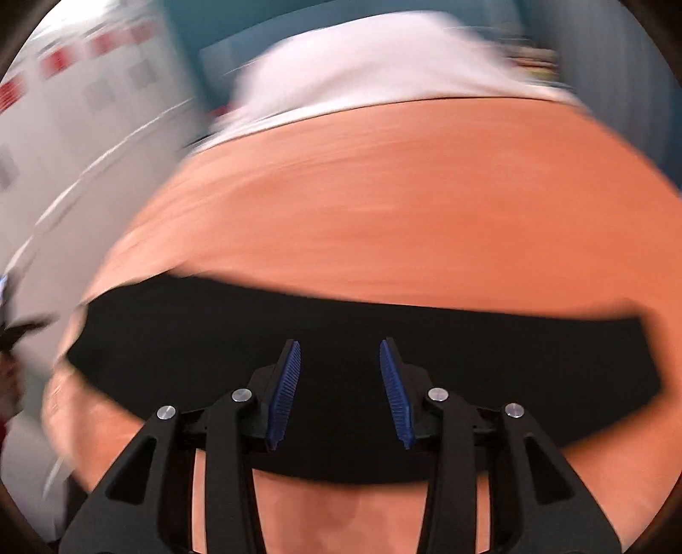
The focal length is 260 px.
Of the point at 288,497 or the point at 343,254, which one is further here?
the point at 343,254

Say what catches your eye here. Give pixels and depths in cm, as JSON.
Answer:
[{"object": "orange blanket", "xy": [384, 192], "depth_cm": 35.8}]

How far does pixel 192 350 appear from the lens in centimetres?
23.0

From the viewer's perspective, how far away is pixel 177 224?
0.474 meters

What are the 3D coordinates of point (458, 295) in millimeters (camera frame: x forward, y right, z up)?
(224, 110, -17)

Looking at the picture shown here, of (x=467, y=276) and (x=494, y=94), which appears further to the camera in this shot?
(x=494, y=94)

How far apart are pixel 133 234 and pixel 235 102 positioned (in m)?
0.866

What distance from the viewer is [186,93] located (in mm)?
1457

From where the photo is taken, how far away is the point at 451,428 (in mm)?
59

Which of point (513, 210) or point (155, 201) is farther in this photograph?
point (155, 201)

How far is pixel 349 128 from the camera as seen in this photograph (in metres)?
0.594

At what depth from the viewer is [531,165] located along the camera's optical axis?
1.127 ft

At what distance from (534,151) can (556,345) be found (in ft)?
1.440

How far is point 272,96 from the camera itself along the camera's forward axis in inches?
32.81

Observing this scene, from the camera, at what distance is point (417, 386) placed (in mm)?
83

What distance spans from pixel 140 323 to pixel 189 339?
0.111 meters

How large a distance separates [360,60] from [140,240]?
900 mm

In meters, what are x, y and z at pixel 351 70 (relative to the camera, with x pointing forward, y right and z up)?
(0.718, 0.045, 0.734)
